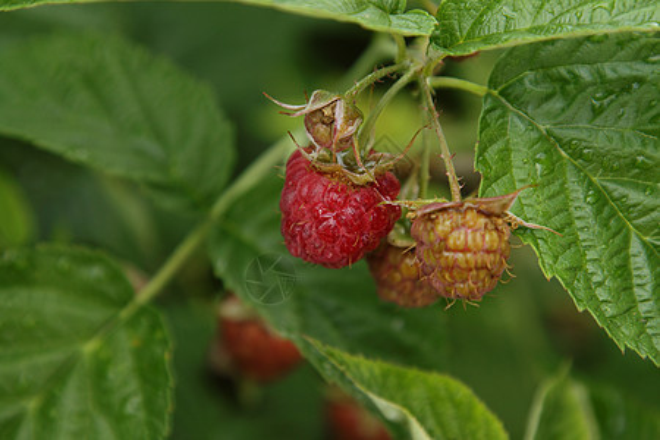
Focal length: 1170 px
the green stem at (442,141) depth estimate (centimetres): 18.0
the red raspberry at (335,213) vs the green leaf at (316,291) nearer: red raspberry
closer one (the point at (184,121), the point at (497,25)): point at (497,25)
